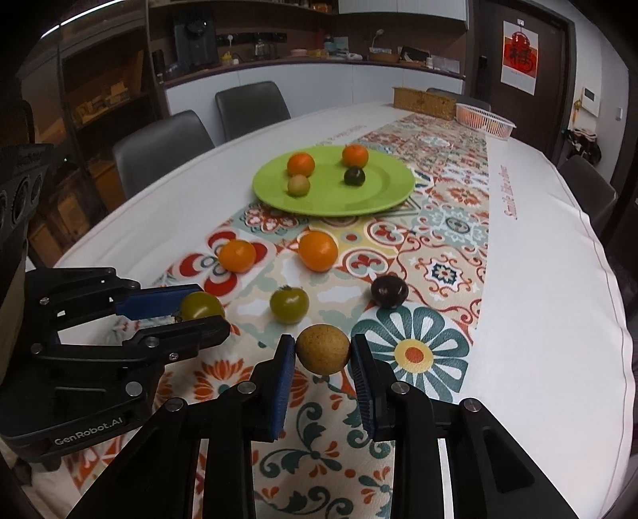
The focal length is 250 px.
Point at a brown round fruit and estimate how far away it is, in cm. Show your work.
Location: (322, 346)
Edge pixels: (322, 323), (322, 375)
Apparent size = 375 - 323 = 52 px
Real size ≈ 2.5 cm
Distance = focal length · real size / apparent size = 250 · 2.5 / 52 = 12.0 cm
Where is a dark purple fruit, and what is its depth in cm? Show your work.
Location: (388, 290)
Edge pixels: (376, 278), (401, 303)
Apparent size = √((401 - 376)² + (303 - 278)²) = 35 px
Real size ≈ 2.7 cm
Distance = focal length · real size / apparent size = 250 · 2.7 / 35 = 19.3 cm
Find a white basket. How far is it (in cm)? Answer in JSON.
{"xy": [475, 117], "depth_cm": 63.2}
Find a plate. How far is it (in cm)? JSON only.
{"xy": [388, 184], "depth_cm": 30.1}
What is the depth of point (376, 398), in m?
0.072
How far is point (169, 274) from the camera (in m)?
0.225
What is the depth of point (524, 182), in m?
0.373
